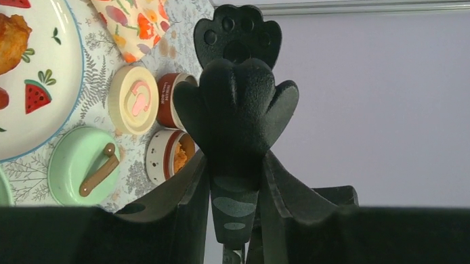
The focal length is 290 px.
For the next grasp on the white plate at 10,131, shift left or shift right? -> left
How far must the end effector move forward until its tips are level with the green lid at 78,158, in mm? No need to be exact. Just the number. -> 108
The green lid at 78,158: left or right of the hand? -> left
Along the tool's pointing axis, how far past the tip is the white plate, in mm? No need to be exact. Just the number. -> 92
